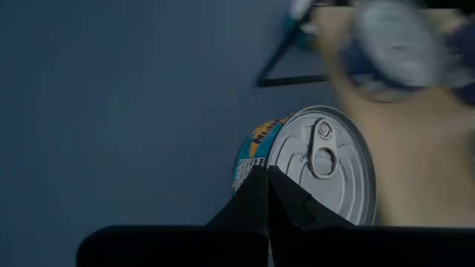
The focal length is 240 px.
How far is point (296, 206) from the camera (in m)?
0.068
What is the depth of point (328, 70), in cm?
19.9
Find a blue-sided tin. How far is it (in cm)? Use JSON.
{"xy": [461, 39], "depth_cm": 21.0}
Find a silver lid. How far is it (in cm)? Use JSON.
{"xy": [396, 35], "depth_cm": 18.5}
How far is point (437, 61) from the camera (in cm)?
18.9
